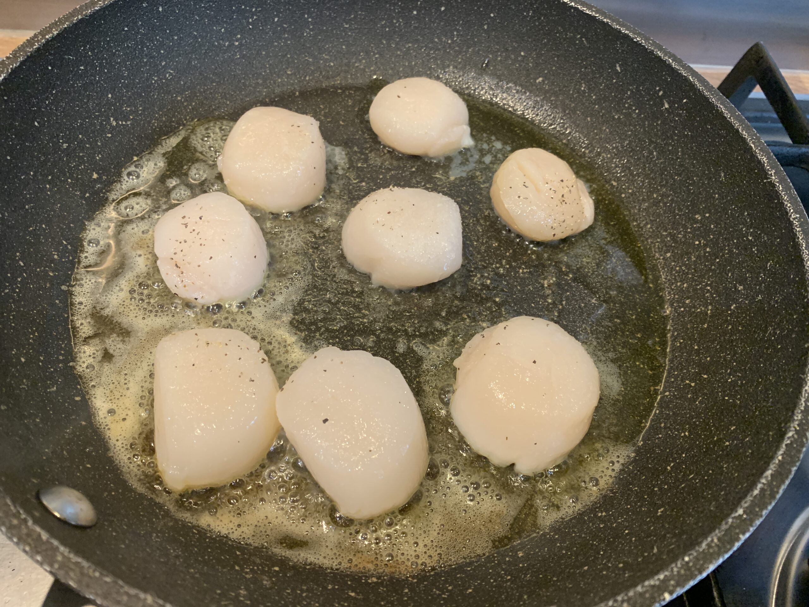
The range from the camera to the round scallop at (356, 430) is 22 cm.
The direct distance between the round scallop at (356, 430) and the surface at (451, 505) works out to 4 cm.
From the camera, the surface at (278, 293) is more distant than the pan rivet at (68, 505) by 7 cm.
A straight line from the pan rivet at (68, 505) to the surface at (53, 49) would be 17 cm long.
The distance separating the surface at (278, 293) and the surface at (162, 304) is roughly 4 cm.
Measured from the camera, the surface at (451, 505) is 23 cm away.
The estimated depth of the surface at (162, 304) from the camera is 26 cm.
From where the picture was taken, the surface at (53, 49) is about 26 cm away.
